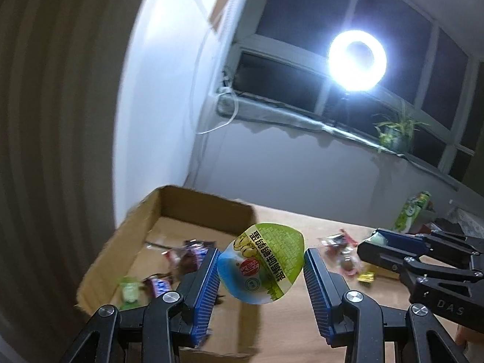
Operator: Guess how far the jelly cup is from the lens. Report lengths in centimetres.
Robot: 10.5
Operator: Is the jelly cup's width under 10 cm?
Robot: Yes
